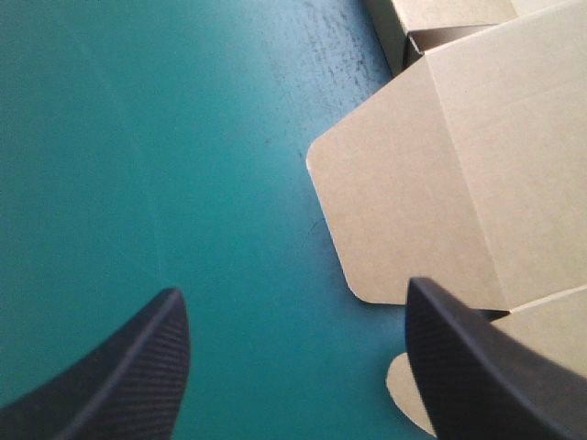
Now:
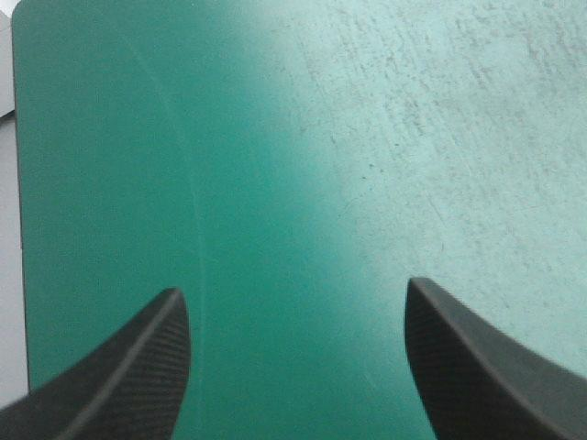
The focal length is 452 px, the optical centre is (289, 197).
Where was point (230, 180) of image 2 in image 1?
[192, 195]
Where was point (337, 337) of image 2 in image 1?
[304, 367]
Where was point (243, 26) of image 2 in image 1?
[201, 17]
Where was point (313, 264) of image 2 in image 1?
[280, 289]
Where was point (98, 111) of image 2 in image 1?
[45, 112]
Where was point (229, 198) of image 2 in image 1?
[191, 215]
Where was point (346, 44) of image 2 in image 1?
[313, 43]
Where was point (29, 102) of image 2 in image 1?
out of view
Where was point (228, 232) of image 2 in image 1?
[191, 253]
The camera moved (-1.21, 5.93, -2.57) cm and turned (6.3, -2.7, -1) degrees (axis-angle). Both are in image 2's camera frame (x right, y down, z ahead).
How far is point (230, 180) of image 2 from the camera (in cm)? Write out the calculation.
In image 1: (192, 195)
Lens distortion: small
Corrected for the turn = (192, 195) rotated by (-6.3, 2.7, 1) degrees = (213, 243)
Parallax in y = 243 - 180 = 63 px
Pixels from centre = 243 - 197 = 46 px
Depth = (focal length * move down - pixels from centre * move ahead) / parallax = (452 * 5.93 - 46 * (-2.57)) / 63 = (2680.36 - (-118.22)) / 63 = 2798.58 / 63 = 44.4 cm
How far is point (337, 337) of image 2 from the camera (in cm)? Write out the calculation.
In image 1: (304, 367)
Lens distortion: small
Corrected for the turn = (304, 367) rotated by (-6.3, 2.7, 1) degrees = (323, 427)
Parallax in y = 427 - 337 = 90 px
Pixels from centre = 427 - 197 = 230 px
Depth = (focal length * move down - pixels from centre * move ahead) / parallax = (452 * 5.93 - 230 * (-2.57)) / 90 = (2680.36 - (-591.1)) / 90 = 3271.46 / 90 = 36.3 cm
